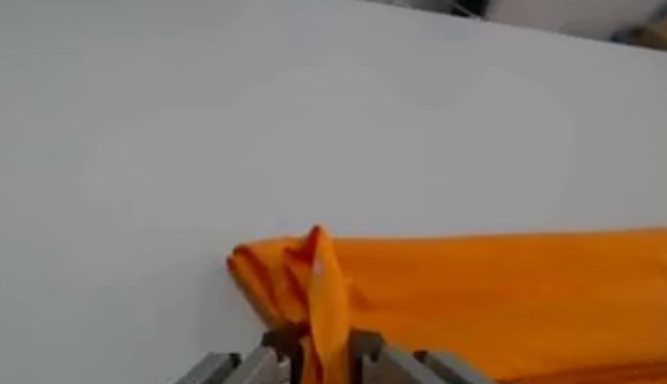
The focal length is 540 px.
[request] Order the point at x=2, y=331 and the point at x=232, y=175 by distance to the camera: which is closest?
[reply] The point at x=2, y=331
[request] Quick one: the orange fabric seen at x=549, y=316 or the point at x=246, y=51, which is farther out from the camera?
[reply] The point at x=246, y=51
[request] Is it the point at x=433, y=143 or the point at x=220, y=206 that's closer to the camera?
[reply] The point at x=220, y=206
